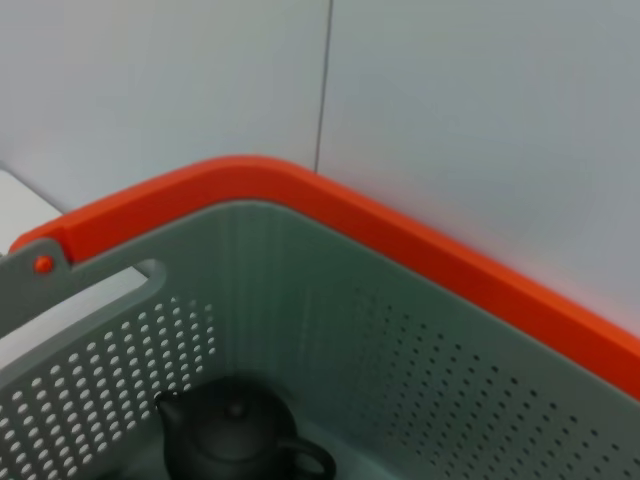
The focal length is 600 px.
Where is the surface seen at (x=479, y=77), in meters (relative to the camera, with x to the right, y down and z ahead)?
(0.065, -0.070, 0.259)

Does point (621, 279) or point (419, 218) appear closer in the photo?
point (621, 279)

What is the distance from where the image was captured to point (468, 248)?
288 millimetres

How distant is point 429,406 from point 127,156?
288 millimetres

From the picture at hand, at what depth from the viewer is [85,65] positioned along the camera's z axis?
436 mm

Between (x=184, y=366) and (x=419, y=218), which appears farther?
(x=184, y=366)

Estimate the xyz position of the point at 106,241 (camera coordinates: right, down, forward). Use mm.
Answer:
(-105, 0, 292)

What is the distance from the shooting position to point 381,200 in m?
0.33

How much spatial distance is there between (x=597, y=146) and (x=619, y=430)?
0.13 m

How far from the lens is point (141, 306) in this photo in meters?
0.33

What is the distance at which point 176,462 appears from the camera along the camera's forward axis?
361mm

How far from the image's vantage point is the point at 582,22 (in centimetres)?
22.3

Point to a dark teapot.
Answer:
(235,440)

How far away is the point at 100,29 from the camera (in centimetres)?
40.5

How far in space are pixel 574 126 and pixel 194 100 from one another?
23.3 centimetres

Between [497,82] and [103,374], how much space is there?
25.1cm

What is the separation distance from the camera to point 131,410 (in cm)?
36.9

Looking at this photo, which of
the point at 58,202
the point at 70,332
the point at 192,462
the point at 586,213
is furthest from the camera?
the point at 58,202
